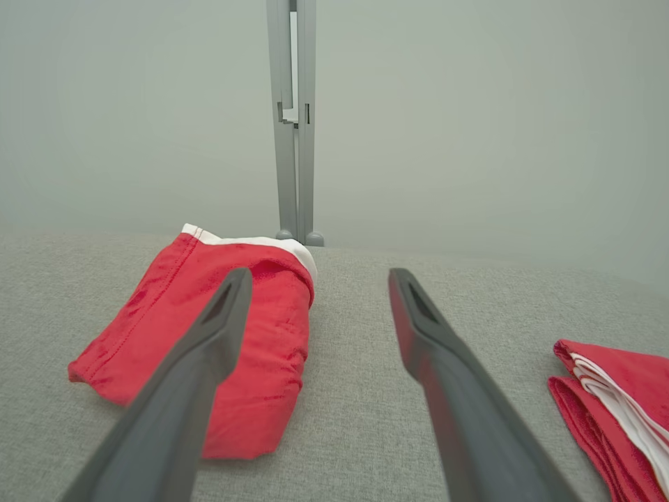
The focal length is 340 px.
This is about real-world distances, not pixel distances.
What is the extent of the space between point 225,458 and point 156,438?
182 mm

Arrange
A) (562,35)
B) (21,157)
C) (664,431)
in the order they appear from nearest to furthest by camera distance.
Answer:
(664,431), (562,35), (21,157)

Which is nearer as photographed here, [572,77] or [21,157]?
[572,77]

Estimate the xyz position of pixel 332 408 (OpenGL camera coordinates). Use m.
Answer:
(-0.002, -0.109, -0.240)

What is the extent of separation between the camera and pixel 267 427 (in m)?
0.200

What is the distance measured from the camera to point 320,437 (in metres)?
0.223

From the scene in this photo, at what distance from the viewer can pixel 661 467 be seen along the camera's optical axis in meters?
0.203

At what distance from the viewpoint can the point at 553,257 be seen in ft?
2.350

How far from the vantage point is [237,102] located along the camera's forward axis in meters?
0.633

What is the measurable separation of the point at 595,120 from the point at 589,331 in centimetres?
43.1

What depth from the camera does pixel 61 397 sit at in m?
0.230

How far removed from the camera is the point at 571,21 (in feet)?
1.725

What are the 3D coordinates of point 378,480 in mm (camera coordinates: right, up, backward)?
(25, -135, -205)

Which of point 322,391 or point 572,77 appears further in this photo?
point 572,77

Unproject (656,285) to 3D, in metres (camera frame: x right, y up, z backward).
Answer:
(0.639, -0.069, -0.717)

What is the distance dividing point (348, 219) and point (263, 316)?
513 millimetres

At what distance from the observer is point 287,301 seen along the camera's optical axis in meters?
0.250

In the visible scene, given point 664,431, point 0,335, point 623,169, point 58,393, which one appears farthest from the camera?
point 623,169

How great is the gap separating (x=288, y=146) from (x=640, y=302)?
567mm

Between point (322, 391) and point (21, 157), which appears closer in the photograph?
point (322, 391)

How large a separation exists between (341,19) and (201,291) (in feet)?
1.683

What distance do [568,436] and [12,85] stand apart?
105.6 cm

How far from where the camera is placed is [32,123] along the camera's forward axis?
0.698 m
